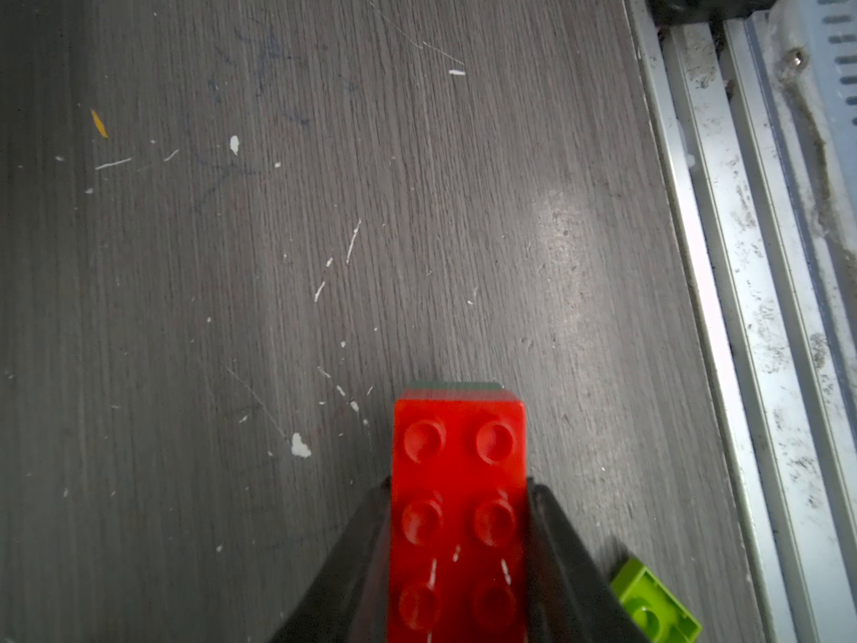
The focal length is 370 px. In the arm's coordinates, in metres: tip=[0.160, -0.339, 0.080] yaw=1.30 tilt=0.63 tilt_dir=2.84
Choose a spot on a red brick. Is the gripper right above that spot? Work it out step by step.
Red brick: pixel (456, 440)
Spot straight below the gripper: (450, 509)
Gap right in the image ~ 0.001 m
Gap up in the image ~ 0.020 m
Image right, in the arm's axes = (cos(yaw), sin(yaw)) = (cos(1.30), sin(1.30)) = (0.267, 0.964)
Image up, in the arm's axes = (-sin(yaw), cos(yaw)) = (-0.964, 0.267)
Move = gap right * image right + gap up * image up = 0.001 * (0.267, 0.964) + 0.020 * (-0.964, 0.267) = (-0.019, 0.006) m
Target = tip + move = (0.160, -0.339) + (-0.019, 0.006) = (0.141, -0.333) m
Length of the move = sqrt((-0.019)**2 + 0.006**2) = 0.01992 m
Lined up (within 0.02 m)? 0.01992 < 0.02, so yes
